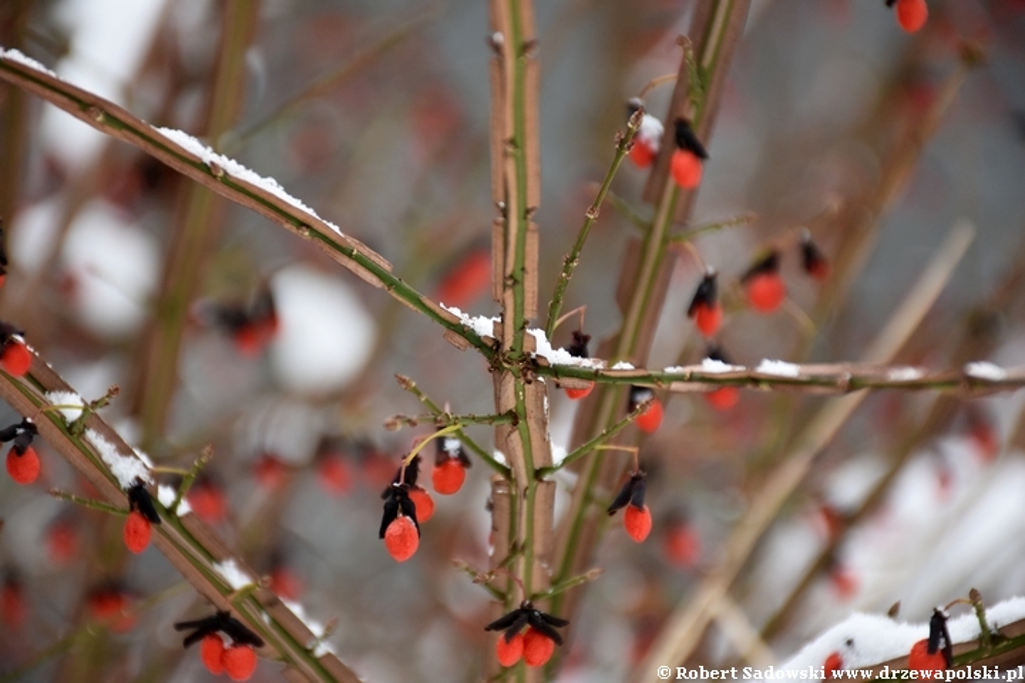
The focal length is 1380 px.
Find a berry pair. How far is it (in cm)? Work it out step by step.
Pixel: (527, 639)
Opposite edges: (496, 642), (568, 623)
Size in the image = sqrt((568 - 496)^2 + (642 - 623)^2) = 74 px
Actual size ≈ 1.4 cm
Distance from the camera = focal length * actual size / size in the image = 1380 * 1.4 / 74 = 26.1 cm
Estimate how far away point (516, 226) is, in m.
0.235
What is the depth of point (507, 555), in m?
0.268
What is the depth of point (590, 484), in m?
0.310
